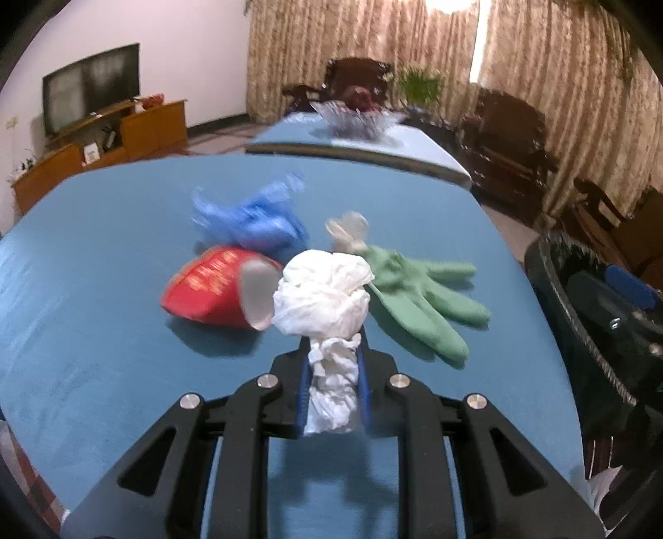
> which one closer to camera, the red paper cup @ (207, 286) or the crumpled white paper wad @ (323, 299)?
the crumpled white paper wad
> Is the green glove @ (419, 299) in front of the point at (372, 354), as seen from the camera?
nope
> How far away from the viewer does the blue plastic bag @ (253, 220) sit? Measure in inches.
8.7 inches
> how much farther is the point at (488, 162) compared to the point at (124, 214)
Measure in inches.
48.0 inches
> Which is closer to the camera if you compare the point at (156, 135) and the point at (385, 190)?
the point at (385, 190)
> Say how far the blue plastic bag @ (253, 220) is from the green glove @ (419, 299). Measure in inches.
6.3 inches
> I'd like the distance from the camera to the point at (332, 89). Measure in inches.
89.4 inches
